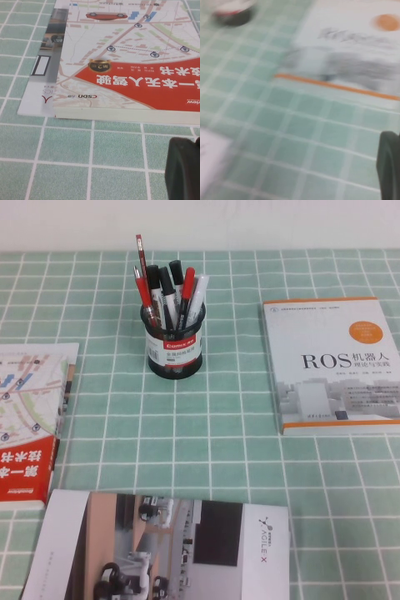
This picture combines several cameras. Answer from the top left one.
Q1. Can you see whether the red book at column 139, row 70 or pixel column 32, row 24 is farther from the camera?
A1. I'd go with pixel column 32, row 24.

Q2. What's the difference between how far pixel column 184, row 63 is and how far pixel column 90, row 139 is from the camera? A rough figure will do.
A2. Depth difference is 63 millimetres.

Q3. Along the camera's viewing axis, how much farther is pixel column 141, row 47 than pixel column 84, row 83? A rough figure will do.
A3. Estimated 57 millimetres.

